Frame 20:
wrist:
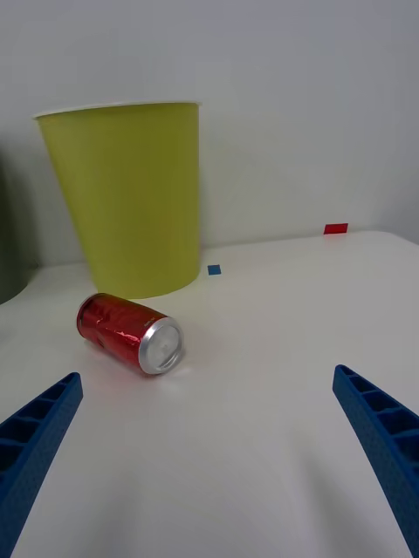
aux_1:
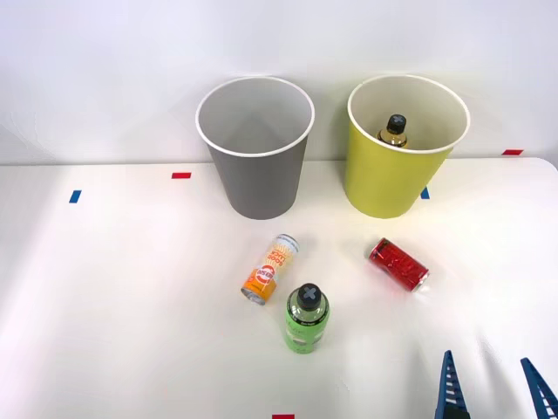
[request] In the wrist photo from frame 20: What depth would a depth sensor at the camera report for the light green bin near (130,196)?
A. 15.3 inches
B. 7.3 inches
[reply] A. 15.3 inches
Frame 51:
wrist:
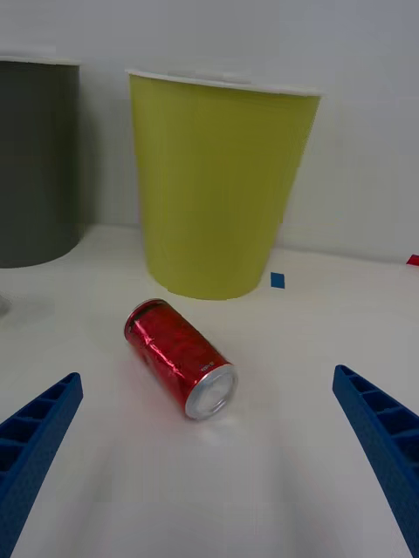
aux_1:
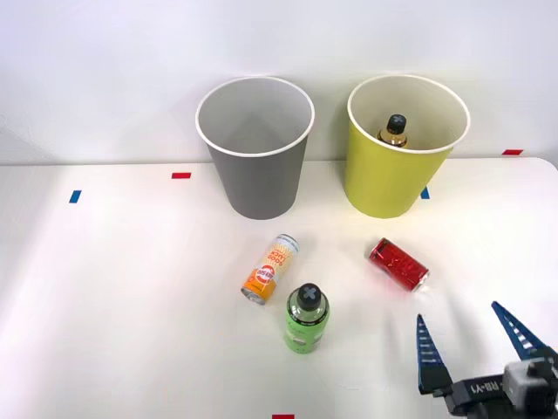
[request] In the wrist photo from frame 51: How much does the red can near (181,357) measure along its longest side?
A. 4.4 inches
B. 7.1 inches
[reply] A. 4.4 inches
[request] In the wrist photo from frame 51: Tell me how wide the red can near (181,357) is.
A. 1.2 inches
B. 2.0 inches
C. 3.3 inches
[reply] B. 2.0 inches
